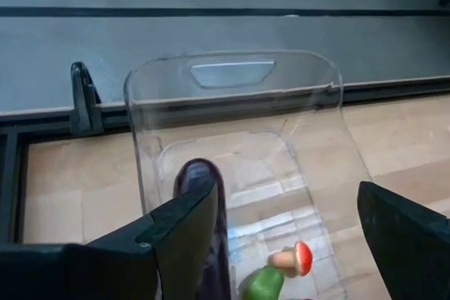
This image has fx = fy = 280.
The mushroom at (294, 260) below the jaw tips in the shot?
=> yes
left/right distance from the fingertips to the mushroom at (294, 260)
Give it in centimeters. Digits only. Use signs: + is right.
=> 2.0
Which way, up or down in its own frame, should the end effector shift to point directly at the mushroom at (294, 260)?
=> down
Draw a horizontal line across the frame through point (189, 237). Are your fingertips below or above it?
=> above
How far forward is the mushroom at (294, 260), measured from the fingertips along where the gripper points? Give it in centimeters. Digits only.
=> 9.9
